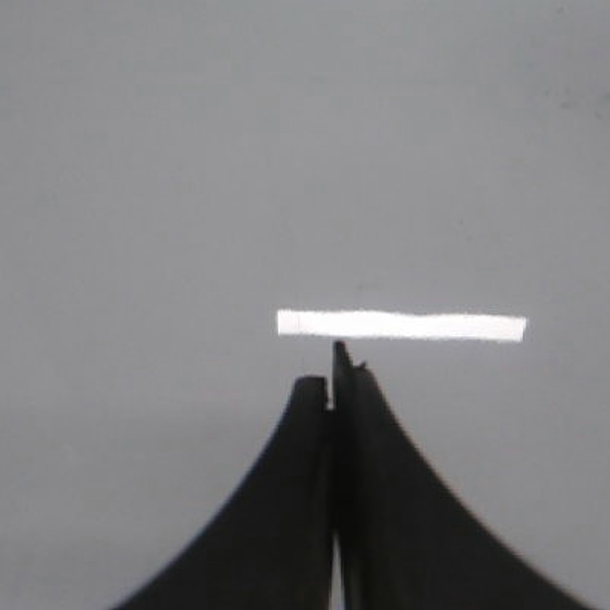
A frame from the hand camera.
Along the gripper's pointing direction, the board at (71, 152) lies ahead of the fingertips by twenty-five centimetres.
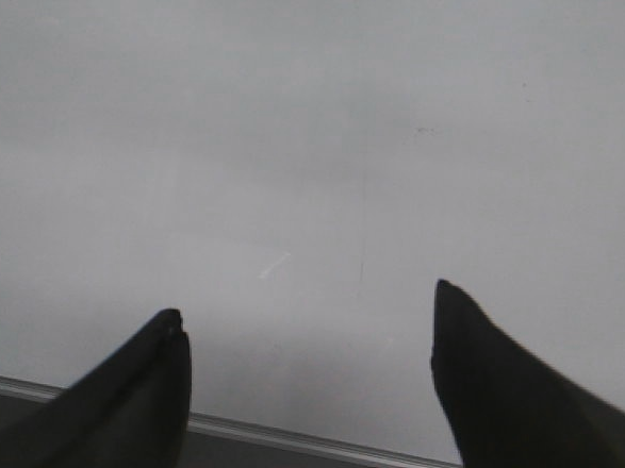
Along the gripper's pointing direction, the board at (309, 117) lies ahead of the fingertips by nineteen centimetres.
